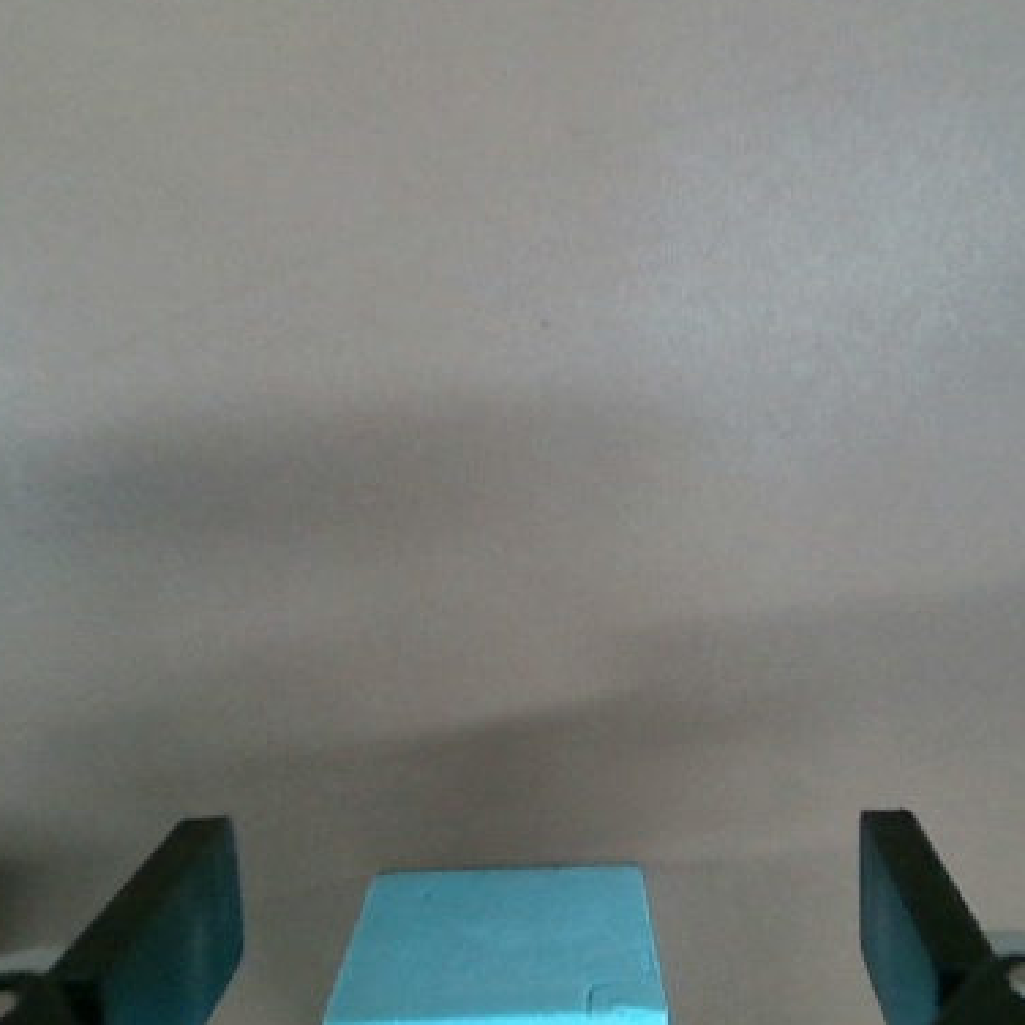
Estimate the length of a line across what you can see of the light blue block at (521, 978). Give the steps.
Physical size ≈ 6.2 cm
Edge pixels: (336, 978), (661, 978)
Size in pixels = 661 - 336 = 325 px
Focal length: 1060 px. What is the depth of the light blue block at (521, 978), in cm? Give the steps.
Distance = focal length * physical size / size in pixels = 1060 * 6.2 / 325 = 20.2 cm
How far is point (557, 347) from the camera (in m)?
0.24
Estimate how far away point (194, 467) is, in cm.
23.5
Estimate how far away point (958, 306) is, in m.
0.24
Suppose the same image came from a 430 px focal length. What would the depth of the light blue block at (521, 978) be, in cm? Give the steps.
Distance = focal length * physical size / size in pixels = 430 * 6.2 / 325 = 8.2 cm
